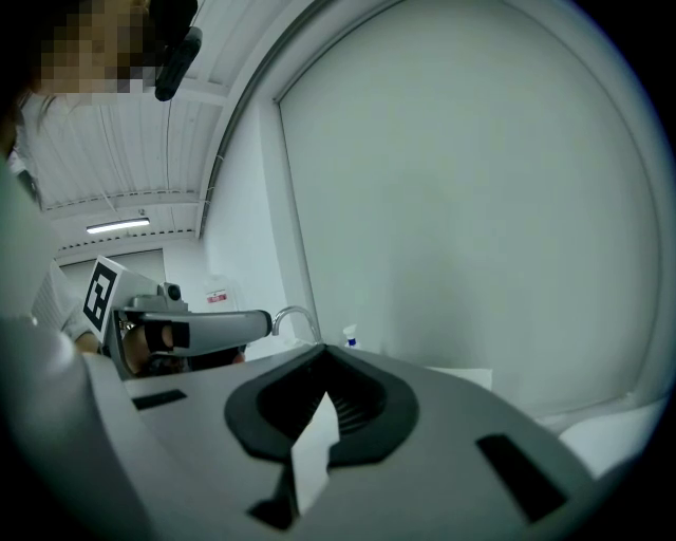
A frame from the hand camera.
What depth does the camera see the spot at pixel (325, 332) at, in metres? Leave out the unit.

0.83

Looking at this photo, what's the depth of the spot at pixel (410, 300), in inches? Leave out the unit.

20

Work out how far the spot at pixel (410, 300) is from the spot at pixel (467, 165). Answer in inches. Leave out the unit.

18

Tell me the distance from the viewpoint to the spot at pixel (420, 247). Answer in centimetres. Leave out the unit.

47

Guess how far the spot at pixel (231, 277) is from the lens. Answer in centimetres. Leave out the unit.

146

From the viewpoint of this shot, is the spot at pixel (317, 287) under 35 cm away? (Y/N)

N

